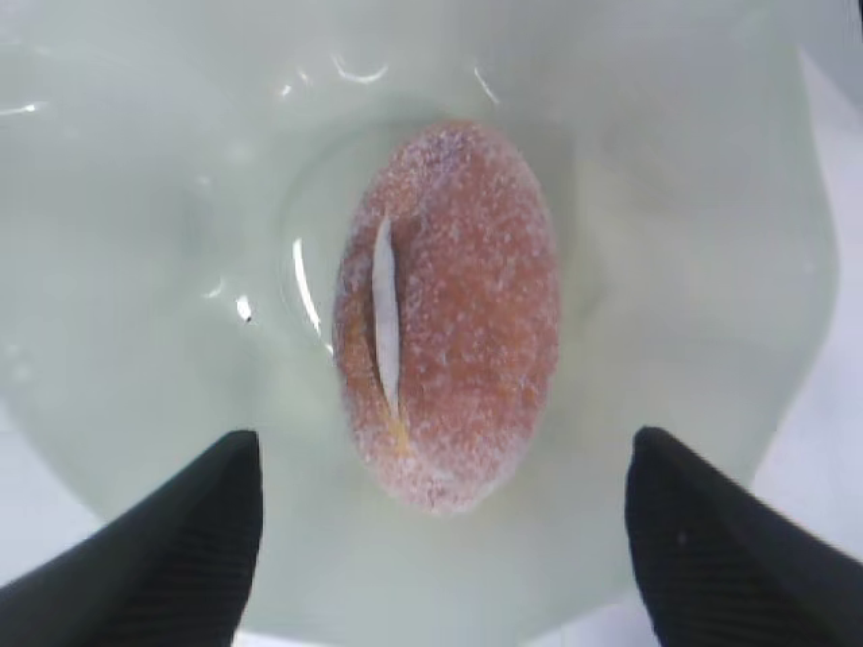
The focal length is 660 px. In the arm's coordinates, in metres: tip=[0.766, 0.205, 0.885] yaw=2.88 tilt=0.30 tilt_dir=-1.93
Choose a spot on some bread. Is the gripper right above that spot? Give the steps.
Bread: pixel (448, 318)
Where the gripper would land: (436, 415)
Offset right in the image ≈ 0.002 m
Offset up in the image ≈ 0.024 m
Image right, in the arm's axes = (cos(yaw), sin(yaw)) = (cos(2.88), sin(2.88)) = (-0.966, 0.259)
Image up, in the arm's axes = (-sin(yaw), cos(yaw)) = (-0.259, -0.966)
Move = offset right * image right + offset up * image up = 0.002 * (-0.966, 0.259) + 0.024 * (-0.259, -0.966) = (-0.008, -0.023) m
New position = tip + move = (0.766, 0.205) + (-0.008, -0.023) = (0.758, 0.182) m
Distance to move = sqrt((-0.008)^2 + (-0.023)^2) = 0.024 m
Lined up (within 0.02 m)? 0.024 >= 0.02, so no
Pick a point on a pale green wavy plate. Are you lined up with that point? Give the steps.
Pale green wavy plate: pixel (135, 270)
Where the gripper would land: (436, 415)
Offset right in the image ≈ -0.087 m
Offset up in the image ≈ 0.035 m
Image right, in the arm's axes = (cos(yaw), sin(yaw)) = (cos(2.88), sin(2.88)) = (-0.966, 0.259)
Image up, in the arm's axes = (-sin(yaw), cos(yaw)) = (-0.259, -0.966)
Move = offset right * image right + offset up * image up = -0.087 * (-0.966, 0.259) + 0.035 * (-0.259, -0.966) = (0.075, -0.056) m
New position = tip + move = (0.766, 0.205) + (0.075, -0.056) = (0.841, 0.149) m
Distance to move = sqrt(0.075^2 + (-0.056)^2) = 0.094 m
Lined up (within 0.02 m)? 0.094 >= 0.02, so no
